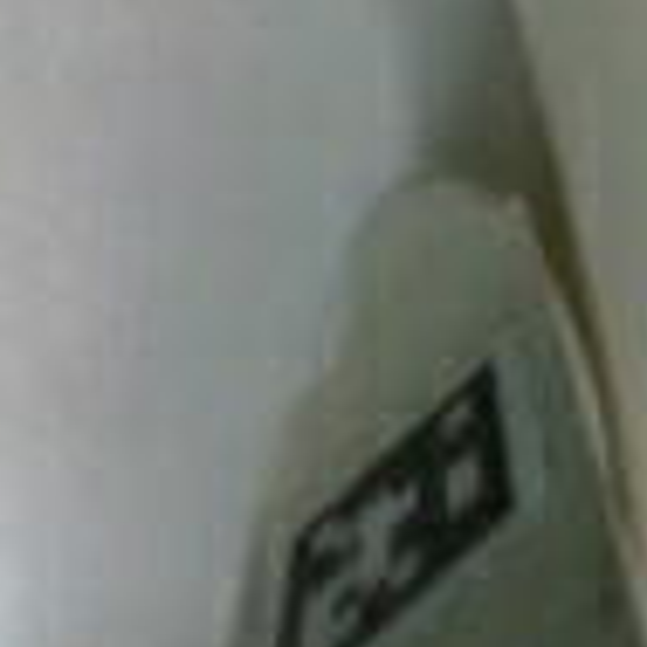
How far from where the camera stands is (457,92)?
0.445 ft

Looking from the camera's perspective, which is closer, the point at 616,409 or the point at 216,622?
the point at 616,409

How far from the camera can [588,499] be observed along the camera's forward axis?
7.3 cm

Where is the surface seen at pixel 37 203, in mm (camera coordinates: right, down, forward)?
(-36, -9, 142)

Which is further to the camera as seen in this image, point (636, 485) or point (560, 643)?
point (636, 485)

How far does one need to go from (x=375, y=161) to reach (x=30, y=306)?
0.148 feet

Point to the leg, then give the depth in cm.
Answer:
(526, 464), 7.9 cm

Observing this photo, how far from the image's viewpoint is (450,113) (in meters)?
0.14

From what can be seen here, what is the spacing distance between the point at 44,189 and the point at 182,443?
0.082 feet

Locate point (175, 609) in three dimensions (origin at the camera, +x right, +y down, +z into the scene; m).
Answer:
(-0.020, 0.021, 0.149)

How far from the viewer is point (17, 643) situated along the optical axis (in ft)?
0.50

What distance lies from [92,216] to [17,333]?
0.01m

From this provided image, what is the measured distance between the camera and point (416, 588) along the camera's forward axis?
7.9 cm

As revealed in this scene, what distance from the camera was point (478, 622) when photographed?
0.234ft

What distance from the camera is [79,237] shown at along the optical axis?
0.466ft

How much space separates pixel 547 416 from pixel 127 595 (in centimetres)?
8.6

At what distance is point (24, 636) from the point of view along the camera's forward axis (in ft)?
0.49

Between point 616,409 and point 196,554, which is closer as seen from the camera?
point 616,409
